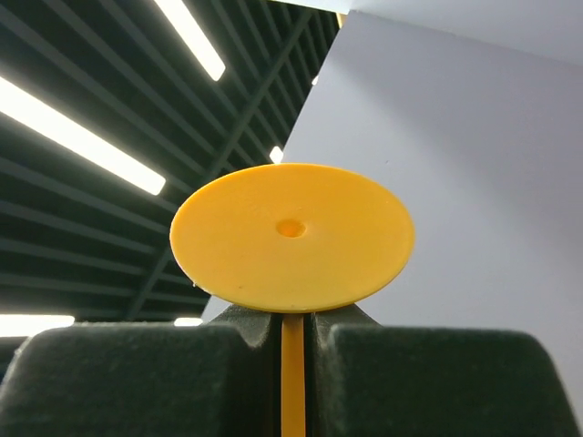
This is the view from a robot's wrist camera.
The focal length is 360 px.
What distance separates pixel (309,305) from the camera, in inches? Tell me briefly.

Pixel (309,305) appears at a camera distance of 3.5 inches.

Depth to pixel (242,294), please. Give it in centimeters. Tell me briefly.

Seen from the camera, pixel (242,294) lies at a depth of 8.7 centimeters.

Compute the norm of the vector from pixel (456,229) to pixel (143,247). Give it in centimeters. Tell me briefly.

distance from pixel (456,229) to pixel (143,247) is roughly 201.7 centimeters

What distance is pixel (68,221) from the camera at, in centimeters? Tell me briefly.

Seen from the camera, pixel (68,221) lies at a depth of 175.1 centimeters.

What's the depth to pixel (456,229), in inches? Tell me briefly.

The distance between the lens and pixel (456,229) is 25.1 inches.

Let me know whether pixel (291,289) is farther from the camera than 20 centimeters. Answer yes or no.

no

